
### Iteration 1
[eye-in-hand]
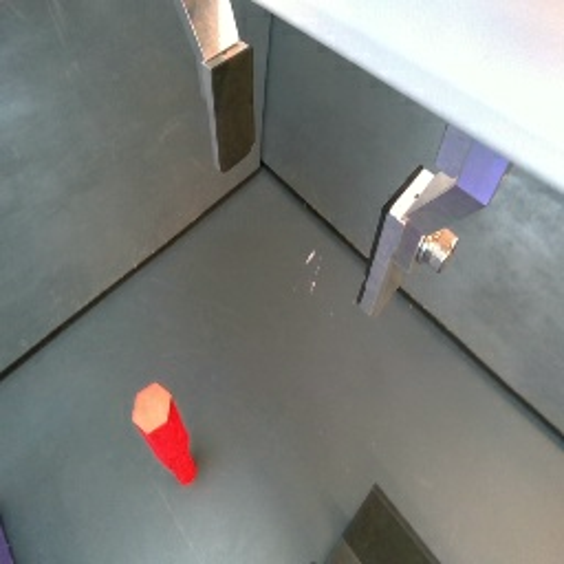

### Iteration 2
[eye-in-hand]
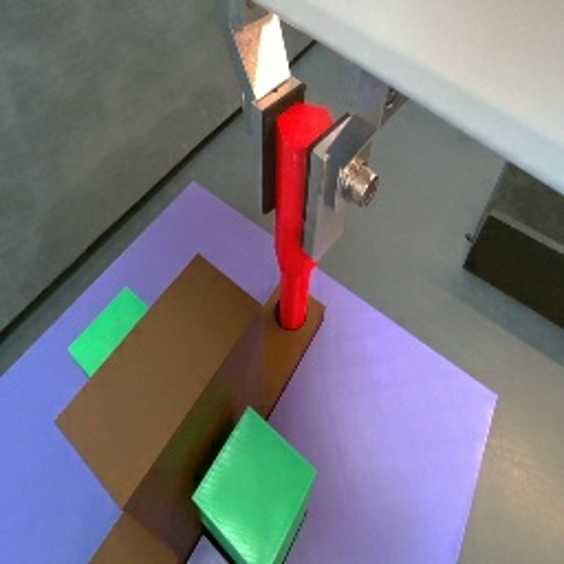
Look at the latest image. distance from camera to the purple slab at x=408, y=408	7.3 inches
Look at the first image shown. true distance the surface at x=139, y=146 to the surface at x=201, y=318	5.9 inches
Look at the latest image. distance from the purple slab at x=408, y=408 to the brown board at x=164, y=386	5.3 inches
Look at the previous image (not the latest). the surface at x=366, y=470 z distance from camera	10.9 inches
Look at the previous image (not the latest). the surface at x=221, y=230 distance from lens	15.7 inches
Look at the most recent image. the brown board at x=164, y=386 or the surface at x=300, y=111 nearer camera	The brown board at x=164, y=386
